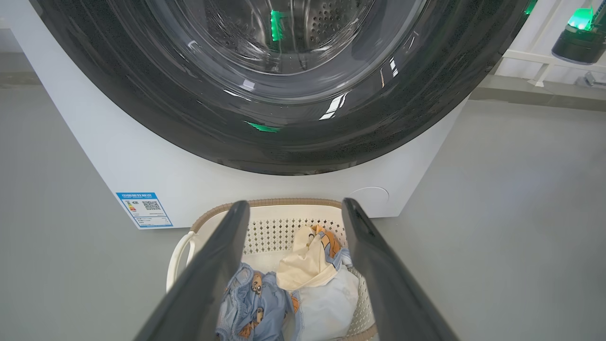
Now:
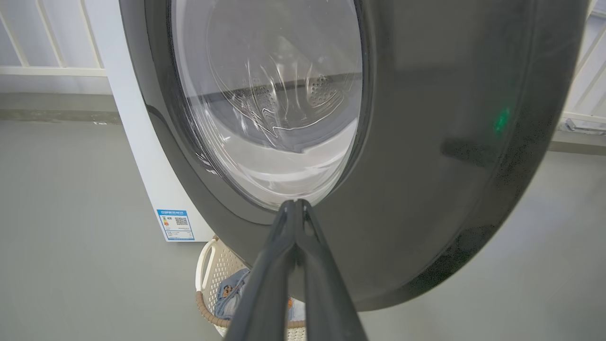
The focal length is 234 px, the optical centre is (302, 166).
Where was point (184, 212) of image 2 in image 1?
[153, 194]
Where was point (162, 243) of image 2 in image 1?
[134, 230]
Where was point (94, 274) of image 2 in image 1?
[51, 275]
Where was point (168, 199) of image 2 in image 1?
[128, 179]
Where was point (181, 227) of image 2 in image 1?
[153, 212]
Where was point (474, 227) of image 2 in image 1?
moved
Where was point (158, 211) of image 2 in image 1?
[118, 194]
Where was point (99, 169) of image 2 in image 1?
[57, 141]
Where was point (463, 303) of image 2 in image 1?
[496, 287]
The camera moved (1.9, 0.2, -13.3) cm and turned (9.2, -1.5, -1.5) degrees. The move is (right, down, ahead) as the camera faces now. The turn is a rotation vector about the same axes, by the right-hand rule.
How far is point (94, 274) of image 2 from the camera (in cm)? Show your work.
Match in image 1: (51, 275)
Lens distortion: too large to triangulate
Estimated depth ≈ 50.2 cm
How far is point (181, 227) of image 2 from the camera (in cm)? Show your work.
Match in image 1: (153, 212)
Lens distortion: small
Corrected for the turn = (153, 212) rotated by (-9.2, 1.5, 1.5) degrees = (153, 247)
Disparity in x = 153 - 181 = -28 px
Pixels from centre = 153 - 302 = -149 px
Depth = (focal length · move right - pixels from centre · move ahead) / disparity = (234 · 1.9 - (-149) · (-13.3)) / (-28) = (444.6 - 1981.7) / (-28) = -1537.1 / (-28) = 54.9 cm
